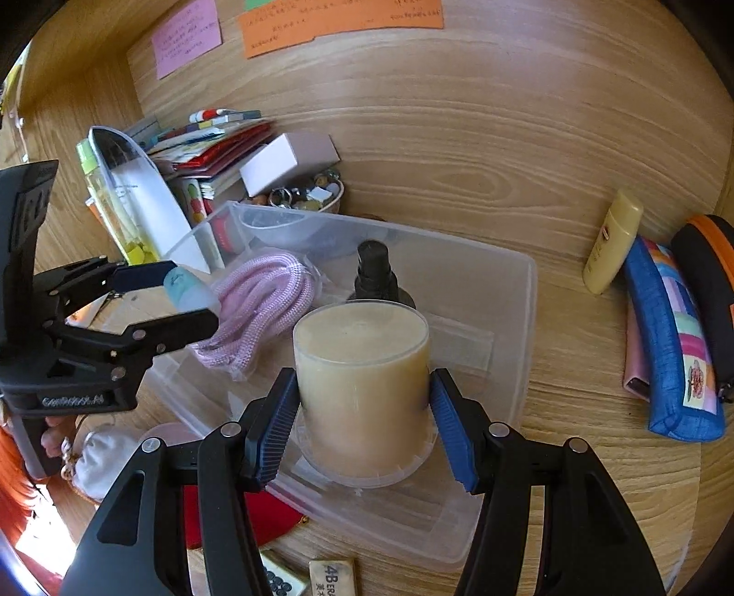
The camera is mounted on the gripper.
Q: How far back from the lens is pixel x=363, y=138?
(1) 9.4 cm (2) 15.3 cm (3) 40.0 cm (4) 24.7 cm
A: (4) 24.7 cm
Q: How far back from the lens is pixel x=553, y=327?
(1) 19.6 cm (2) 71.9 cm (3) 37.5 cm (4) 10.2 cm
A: (1) 19.6 cm
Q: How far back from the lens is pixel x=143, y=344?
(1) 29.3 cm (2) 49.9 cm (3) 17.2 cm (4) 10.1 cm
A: (4) 10.1 cm
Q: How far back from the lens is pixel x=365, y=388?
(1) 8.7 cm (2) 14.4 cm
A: (1) 8.7 cm
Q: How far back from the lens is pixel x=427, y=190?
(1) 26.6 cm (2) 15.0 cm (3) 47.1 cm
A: (1) 26.6 cm
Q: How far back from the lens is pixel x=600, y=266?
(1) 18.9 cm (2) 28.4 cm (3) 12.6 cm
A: (1) 18.9 cm
